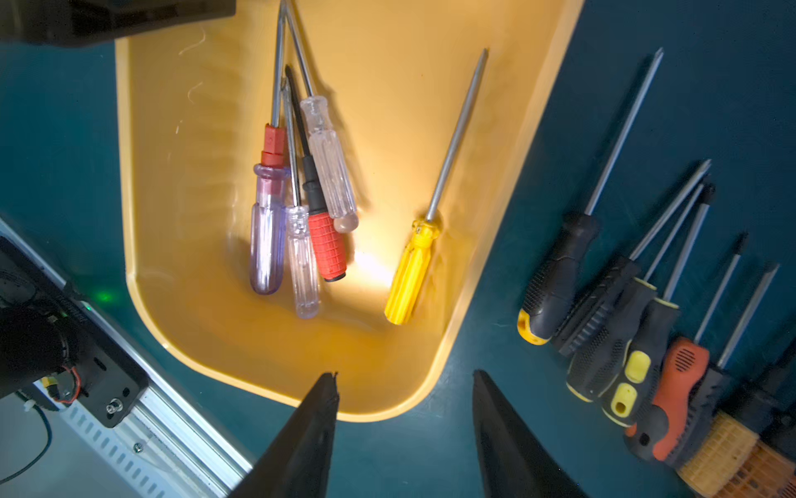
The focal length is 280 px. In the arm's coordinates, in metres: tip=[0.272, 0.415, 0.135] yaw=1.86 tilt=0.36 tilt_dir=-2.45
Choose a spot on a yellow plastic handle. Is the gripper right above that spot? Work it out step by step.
Yellow plastic handle: pixel (412, 276)
Spot straight below the gripper: (418, 303)
Gap right in the image ~ -0.004 m
Gap up in the image ~ 0.017 m
Image right, in the arm's axes = (cos(yaw), sin(yaw)) = (cos(1.86), sin(1.86)) = (-0.285, 0.958)
Image up, in the arm's axes = (-sin(yaw), cos(yaw)) = (-0.958, -0.285)
Move = gap right * image right + gap up * image up = -0.004 * (-0.285, 0.958) + 0.017 * (-0.958, -0.285) = (-0.015, -0.009) m
Target = tip + move = (0.272, 0.415) + (-0.015, -0.009) = (0.257, 0.406) m
Length of the move = sqrt((-0.015)**2 + (-0.009)**2) = 0.017 m
Lined up (within 0.02 m)? 0.017 < 0.02, so yes
